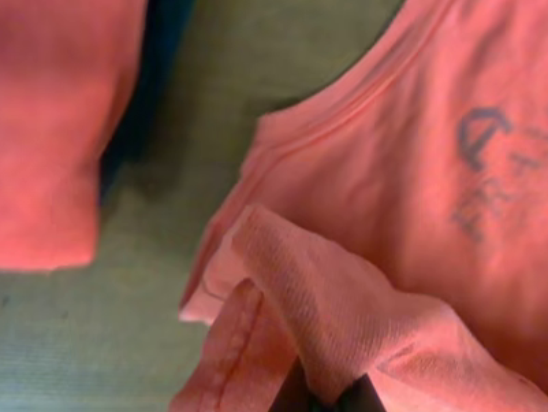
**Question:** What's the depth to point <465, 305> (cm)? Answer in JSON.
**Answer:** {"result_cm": 25.1}

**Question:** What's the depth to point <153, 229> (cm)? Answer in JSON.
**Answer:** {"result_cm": 24.6}

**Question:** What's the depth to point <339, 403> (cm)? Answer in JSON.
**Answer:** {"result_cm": 6.8}

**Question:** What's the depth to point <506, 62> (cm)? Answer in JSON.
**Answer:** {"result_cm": 24.5}

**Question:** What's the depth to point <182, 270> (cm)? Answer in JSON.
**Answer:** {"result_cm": 24.7}

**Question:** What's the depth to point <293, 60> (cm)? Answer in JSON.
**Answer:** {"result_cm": 24.4}

